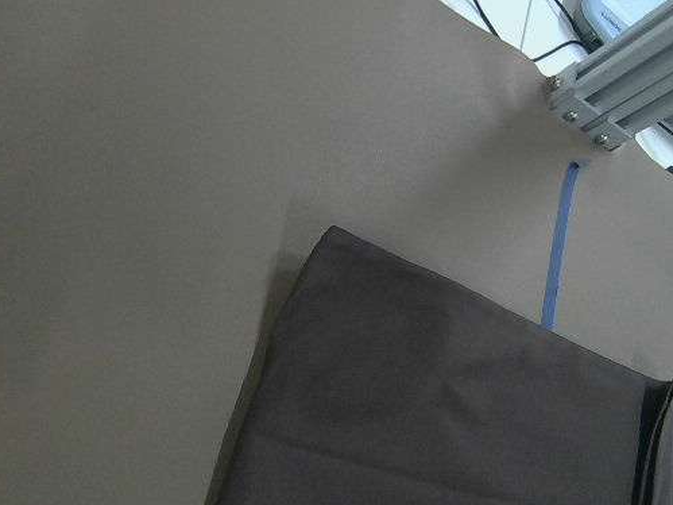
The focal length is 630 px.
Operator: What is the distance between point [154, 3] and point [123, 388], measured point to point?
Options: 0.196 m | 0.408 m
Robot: 0.196 m
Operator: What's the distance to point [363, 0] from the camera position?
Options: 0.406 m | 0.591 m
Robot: 0.406 m
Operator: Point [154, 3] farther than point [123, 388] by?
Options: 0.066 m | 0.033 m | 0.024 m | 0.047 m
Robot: 0.066 m
